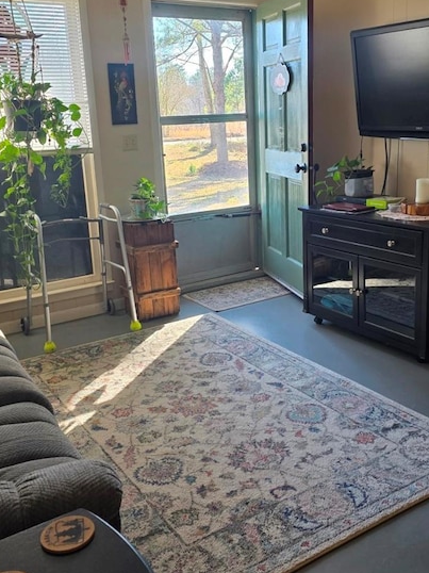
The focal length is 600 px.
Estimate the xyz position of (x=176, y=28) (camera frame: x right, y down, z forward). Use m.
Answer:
(-0.28, -1.90, 4.34)

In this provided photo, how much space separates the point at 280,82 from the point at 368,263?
5.24ft

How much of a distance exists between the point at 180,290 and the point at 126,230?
647 mm

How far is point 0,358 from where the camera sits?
2.37 metres

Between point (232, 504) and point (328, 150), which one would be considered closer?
point (232, 504)

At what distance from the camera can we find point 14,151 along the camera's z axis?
3.59m

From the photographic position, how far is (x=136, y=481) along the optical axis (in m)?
2.30

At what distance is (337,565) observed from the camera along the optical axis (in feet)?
5.98

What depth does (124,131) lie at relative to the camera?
165 inches

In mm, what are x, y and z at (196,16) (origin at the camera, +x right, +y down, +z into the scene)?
(-133, -2012, 4387)

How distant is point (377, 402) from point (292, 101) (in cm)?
228

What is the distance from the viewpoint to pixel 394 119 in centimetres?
350

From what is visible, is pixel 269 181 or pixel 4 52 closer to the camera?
pixel 4 52

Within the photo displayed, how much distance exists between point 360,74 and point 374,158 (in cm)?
57

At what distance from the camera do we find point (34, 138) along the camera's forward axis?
3612 mm

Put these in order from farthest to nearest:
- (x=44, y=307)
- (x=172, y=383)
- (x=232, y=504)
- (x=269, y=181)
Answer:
(x=269, y=181) > (x=44, y=307) > (x=172, y=383) > (x=232, y=504)

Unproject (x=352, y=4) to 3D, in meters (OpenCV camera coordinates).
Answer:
(0.92, -1.87, 3.86)

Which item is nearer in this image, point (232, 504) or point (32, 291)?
point (232, 504)

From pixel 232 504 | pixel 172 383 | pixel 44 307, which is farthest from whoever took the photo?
pixel 44 307

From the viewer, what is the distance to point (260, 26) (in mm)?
4390

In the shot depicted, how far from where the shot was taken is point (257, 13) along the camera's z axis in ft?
14.5

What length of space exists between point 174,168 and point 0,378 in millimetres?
2721

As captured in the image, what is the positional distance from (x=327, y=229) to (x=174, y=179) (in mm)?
1481
